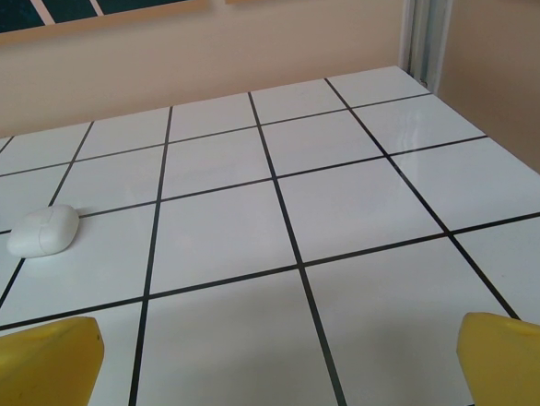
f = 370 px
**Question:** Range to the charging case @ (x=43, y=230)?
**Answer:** I'd say 266 mm.

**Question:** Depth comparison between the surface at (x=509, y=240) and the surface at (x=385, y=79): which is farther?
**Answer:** The more distant is the surface at (x=385, y=79).

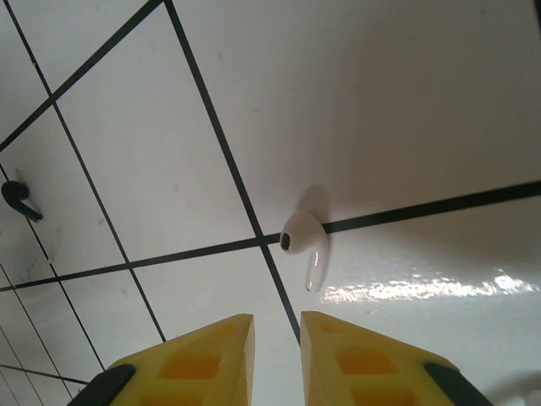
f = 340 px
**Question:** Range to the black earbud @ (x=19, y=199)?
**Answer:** I'd say 223 mm.

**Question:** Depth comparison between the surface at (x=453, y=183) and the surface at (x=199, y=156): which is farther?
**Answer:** The more distant is the surface at (x=199, y=156).

